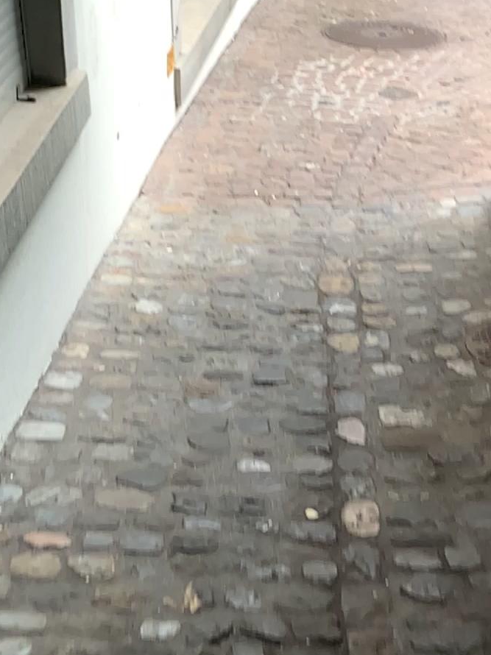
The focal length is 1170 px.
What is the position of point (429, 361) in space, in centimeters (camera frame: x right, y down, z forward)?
(49, 9, 315)

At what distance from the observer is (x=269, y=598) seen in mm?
2293

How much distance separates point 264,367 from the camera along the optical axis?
123 inches

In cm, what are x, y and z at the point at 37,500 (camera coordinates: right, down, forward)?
(-43, 36, 253)

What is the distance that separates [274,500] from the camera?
2.58m

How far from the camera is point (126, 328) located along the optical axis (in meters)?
3.28

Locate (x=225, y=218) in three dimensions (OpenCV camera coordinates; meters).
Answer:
(-0.07, -0.38, 4.08)

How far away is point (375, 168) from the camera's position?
14.8 feet

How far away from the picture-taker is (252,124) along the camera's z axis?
4930 mm

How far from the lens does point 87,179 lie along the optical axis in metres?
3.34

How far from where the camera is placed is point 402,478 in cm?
265

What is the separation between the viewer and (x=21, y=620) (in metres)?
2.20
